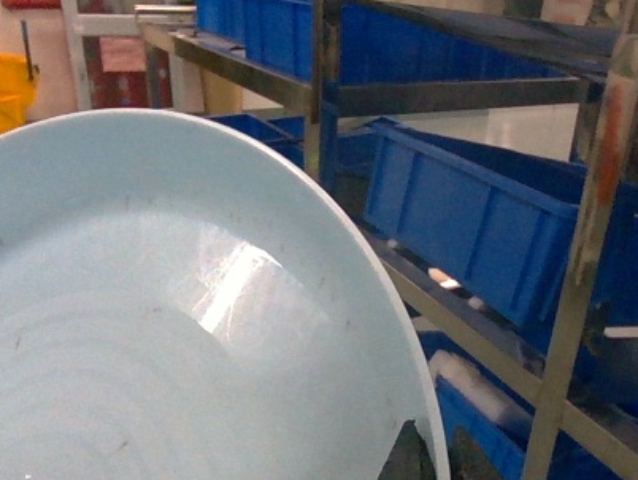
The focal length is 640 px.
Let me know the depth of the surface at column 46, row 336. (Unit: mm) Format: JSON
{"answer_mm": 144}
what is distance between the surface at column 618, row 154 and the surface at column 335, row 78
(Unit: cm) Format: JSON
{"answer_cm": 63.1}
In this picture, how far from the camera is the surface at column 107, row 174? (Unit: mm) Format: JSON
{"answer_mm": 145}
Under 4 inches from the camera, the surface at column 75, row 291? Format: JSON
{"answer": false}
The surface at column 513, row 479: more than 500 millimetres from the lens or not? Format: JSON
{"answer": true}
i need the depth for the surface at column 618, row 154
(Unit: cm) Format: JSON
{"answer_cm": 59.9}
